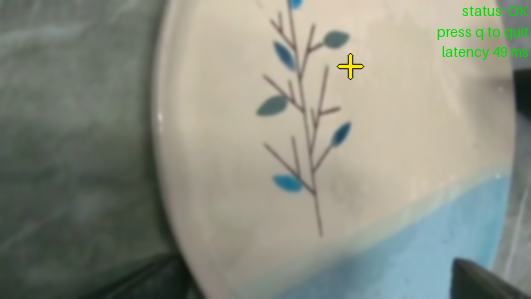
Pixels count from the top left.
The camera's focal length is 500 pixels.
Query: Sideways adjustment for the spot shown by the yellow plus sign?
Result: From here, 1.1 centimetres right.
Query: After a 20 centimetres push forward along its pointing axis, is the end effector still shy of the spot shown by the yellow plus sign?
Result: No.
